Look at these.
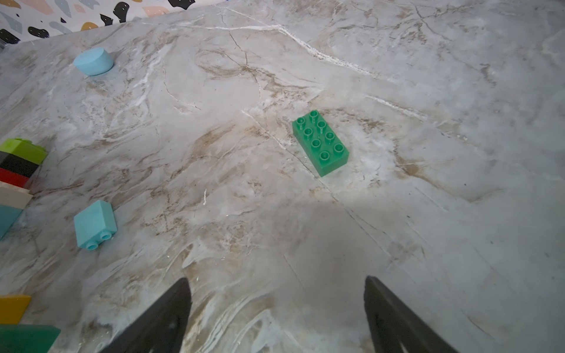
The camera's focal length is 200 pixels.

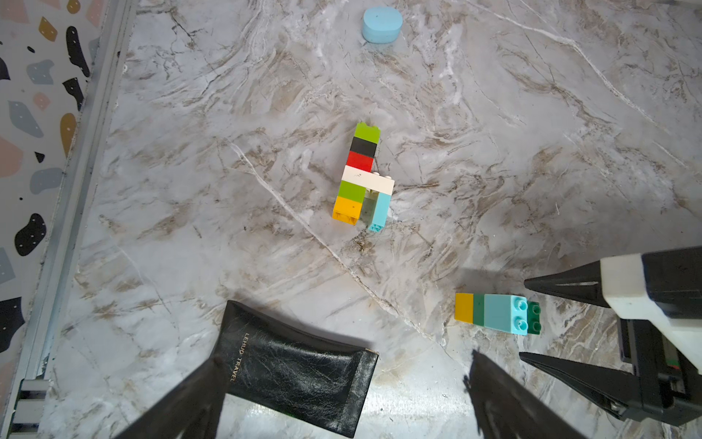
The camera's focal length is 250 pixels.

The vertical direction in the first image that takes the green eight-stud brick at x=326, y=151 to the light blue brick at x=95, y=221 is down.
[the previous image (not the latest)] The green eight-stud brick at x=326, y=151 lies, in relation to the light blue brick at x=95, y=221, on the right side of it in the image.
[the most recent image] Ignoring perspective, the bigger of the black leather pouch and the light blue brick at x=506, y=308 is the black leather pouch.
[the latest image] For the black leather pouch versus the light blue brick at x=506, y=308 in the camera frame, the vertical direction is down.
